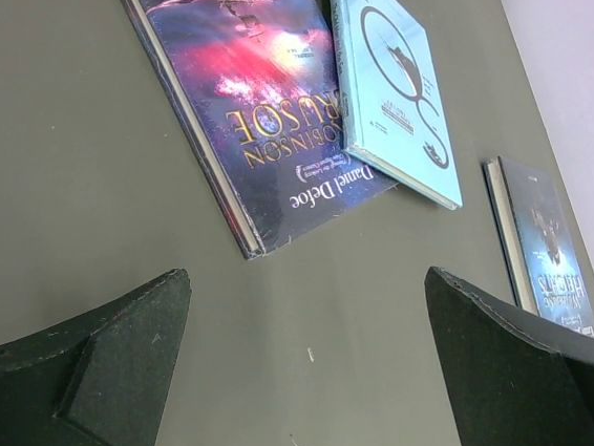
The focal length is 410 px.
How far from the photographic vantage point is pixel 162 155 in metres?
0.22

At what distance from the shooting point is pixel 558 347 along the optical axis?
0.247ft

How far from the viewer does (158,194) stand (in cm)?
21.2

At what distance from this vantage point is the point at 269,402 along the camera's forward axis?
0.709 ft

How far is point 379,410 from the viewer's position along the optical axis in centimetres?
26.1

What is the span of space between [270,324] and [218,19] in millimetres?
184

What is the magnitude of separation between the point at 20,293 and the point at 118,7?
0.16m

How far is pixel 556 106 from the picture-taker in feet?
2.35

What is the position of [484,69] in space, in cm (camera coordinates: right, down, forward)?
(25.7, -21.1, 55.6)

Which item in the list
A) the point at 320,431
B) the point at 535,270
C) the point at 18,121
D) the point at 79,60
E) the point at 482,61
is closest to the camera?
the point at 18,121

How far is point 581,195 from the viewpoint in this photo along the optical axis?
26.95 inches

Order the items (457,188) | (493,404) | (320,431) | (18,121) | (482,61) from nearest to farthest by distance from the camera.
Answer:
1. (493,404)
2. (18,121)
3. (320,431)
4. (457,188)
5. (482,61)

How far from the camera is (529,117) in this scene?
617mm

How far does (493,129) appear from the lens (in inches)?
20.21

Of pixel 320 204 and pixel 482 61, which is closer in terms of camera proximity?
pixel 320 204

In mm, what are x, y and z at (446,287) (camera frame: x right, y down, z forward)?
(46, 20, 126)

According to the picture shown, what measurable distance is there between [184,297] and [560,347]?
0.11 metres

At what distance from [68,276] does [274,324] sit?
108 millimetres

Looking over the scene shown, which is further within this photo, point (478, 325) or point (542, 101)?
point (542, 101)

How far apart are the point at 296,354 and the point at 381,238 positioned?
0.12m

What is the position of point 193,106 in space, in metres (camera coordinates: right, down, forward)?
(-0.056, -0.063, 0.222)

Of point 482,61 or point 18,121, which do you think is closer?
point 18,121

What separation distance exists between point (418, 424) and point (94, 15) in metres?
0.32
